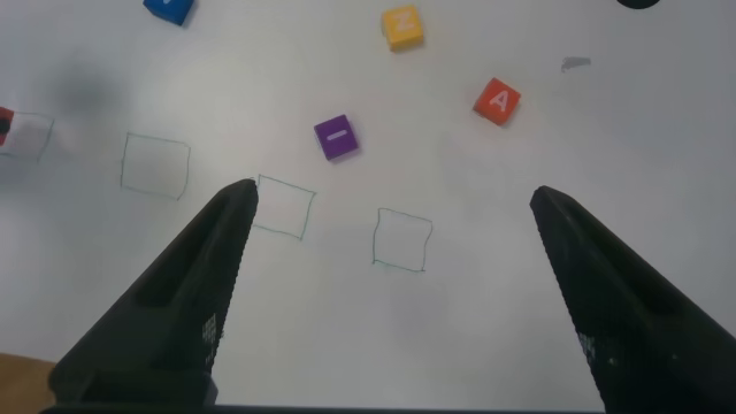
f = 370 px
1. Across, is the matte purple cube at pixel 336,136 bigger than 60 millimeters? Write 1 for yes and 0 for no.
0
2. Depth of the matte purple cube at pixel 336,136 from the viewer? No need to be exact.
approximately 321 millimeters
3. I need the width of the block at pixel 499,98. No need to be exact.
approximately 30 millimeters
